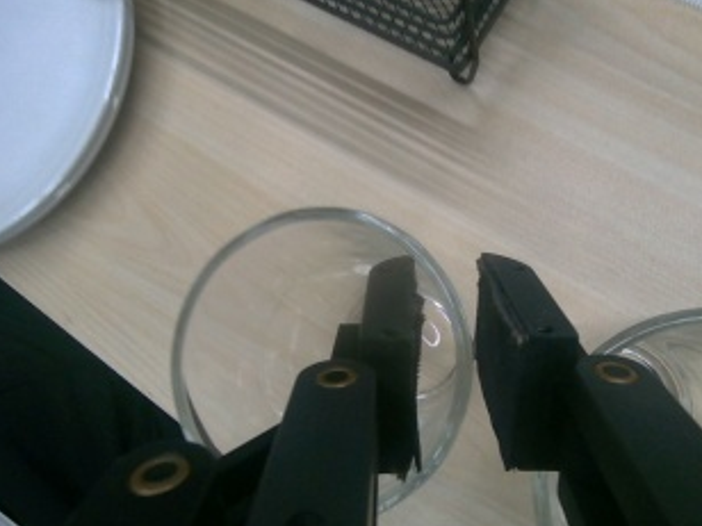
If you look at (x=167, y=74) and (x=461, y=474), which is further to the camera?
(x=167, y=74)

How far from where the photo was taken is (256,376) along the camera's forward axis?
223 millimetres

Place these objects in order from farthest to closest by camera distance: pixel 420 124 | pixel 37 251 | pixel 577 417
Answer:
pixel 37 251 → pixel 420 124 → pixel 577 417

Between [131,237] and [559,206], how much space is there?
20.0 centimetres

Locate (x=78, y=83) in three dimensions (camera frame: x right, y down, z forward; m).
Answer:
(-0.134, -0.089, 0.258)

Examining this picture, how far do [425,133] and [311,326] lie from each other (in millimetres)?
98

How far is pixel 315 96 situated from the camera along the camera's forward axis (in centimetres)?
23.1

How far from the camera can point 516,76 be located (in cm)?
20.3

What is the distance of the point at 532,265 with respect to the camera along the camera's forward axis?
19.2 cm

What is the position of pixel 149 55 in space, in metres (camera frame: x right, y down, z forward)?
(-0.102, -0.106, 0.263)

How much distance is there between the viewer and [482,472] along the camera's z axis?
0.619 ft

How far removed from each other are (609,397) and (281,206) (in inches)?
7.28

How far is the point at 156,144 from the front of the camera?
0.836 ft

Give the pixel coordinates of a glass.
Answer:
[260,294]

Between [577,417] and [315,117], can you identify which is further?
[315,117]

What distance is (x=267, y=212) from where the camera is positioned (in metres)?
0.231

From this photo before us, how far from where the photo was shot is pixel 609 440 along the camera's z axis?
0.056 metres

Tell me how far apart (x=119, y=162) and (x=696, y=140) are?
0.860 feet
